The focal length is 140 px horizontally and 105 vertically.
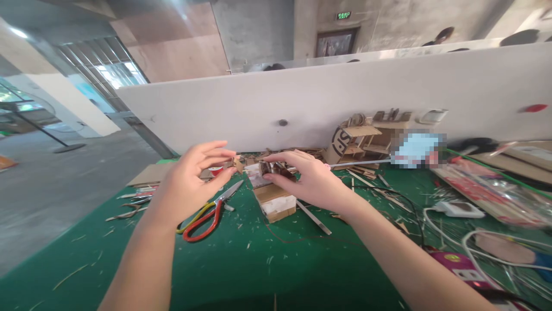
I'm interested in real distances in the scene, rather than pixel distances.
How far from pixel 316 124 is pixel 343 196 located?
40.9 cm

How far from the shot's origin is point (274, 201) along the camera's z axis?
0.888ft

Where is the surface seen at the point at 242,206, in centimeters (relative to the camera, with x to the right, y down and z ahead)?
(-8.2, 20.2, 39.8)

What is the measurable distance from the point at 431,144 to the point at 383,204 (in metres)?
0.401

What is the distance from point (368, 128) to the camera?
0.387 m

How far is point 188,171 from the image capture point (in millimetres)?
150

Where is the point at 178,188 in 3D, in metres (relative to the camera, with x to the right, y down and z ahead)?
(-0.099, 0.047, 0.146)

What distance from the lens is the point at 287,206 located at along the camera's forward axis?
305 millimetres

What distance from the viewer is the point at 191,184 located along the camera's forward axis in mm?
154

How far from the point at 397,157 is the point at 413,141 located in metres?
0.101

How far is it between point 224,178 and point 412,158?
2.168ft

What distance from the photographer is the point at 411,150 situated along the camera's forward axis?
49.6 centimetres

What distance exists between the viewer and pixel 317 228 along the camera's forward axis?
32.0 centimetres

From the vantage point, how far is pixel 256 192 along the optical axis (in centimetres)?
22.3

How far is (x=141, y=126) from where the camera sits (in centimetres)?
54.9

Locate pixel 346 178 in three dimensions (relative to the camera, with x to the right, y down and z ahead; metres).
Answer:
(0.260, 0.107, 0.459)

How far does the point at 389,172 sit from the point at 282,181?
19.26 inches

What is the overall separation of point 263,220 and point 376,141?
1.666ft
